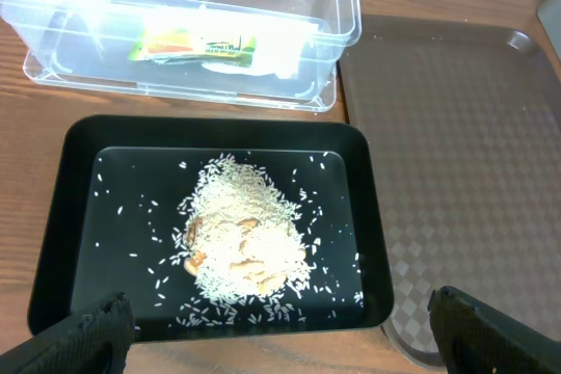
width of the black tray near 132,150?
=> Around 18.9 cm.
The black tray near 132,150, length end to end?
=> Around 27.1 cm.
Between the black tray near 132,150 and the brown tray near 491,186, what's the distance?
=> Around 38.4 cm.
The brown tray near 491,186 — depth?
=> Around 37.2 cm.
